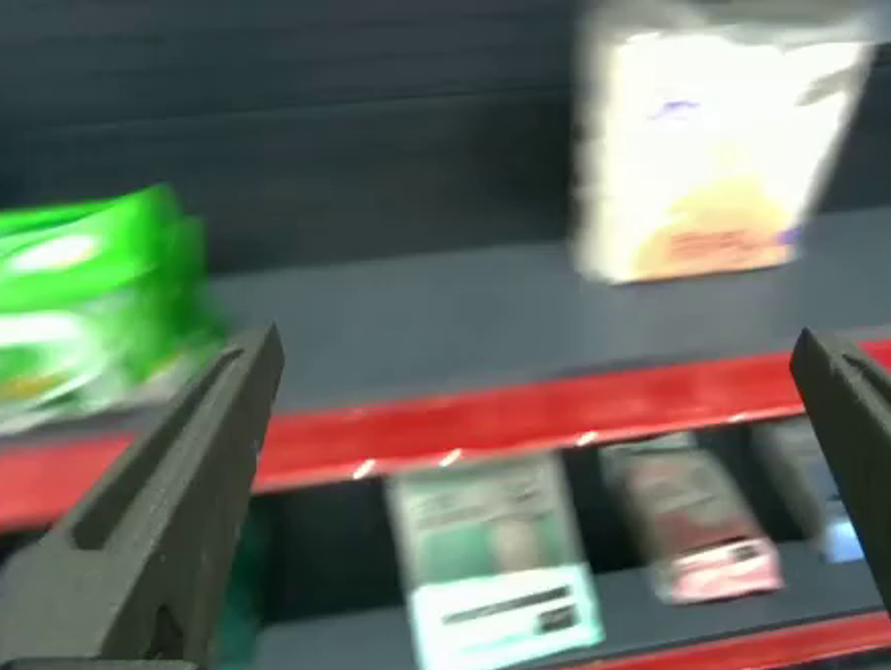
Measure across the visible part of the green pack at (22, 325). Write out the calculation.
Actual size ≈ 11.3 cm
Edges: (7, 212), (36, 426)
Size in pixels = √((36 - 7)² + (426 - 212)²) = 216 px
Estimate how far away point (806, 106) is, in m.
0.375
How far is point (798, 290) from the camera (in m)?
0.434
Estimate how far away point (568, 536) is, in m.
0.707
